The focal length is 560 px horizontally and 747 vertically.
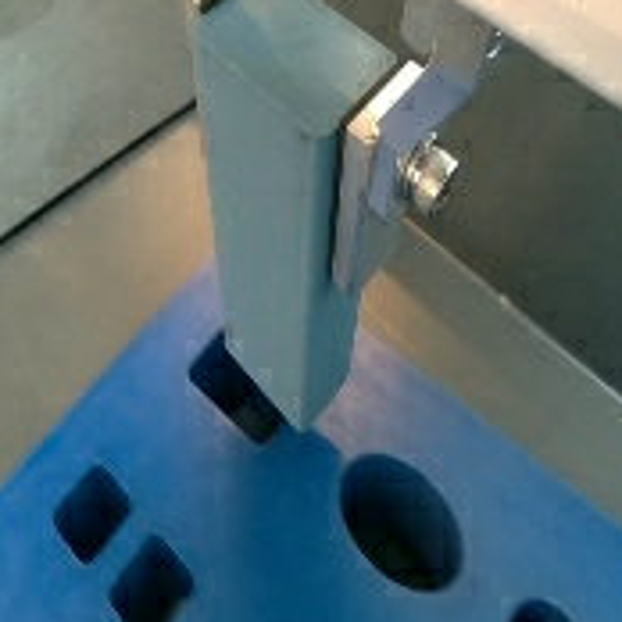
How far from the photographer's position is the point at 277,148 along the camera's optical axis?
0.11 meters

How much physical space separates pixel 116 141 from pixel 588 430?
0.988ft

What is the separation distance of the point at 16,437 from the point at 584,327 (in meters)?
0.28

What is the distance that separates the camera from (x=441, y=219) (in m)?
0.32

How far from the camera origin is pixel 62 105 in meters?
0.35

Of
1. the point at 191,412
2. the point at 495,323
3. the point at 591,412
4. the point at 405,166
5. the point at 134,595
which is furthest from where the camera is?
the point at 495,323

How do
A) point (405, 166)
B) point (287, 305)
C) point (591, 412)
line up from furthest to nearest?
1. point (591, 412)
2. point (287, 305)
3. point (405, 166)

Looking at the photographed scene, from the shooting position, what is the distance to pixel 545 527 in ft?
0.63

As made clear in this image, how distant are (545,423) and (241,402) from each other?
0.463 feet

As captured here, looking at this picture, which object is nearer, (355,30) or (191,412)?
(355,30)

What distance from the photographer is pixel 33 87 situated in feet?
1.11

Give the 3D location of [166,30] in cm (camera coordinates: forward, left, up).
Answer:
(38.4, 10.2, 14.8)

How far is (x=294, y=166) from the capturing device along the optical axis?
111mm

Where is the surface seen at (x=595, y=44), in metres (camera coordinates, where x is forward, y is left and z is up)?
(0.071, -0.034, 0.024)

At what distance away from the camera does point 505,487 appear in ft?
0.65

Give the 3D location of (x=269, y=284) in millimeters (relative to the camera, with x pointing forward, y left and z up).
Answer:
(144, 11, 5)

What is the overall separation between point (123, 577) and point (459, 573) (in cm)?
11.1

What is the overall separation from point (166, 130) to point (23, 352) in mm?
153

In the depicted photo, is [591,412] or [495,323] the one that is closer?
[591,412]

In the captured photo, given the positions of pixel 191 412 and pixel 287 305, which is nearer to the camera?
pixel 287 305

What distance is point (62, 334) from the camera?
0.29 m

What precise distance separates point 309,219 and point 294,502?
0.328 feet

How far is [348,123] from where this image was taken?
106mm
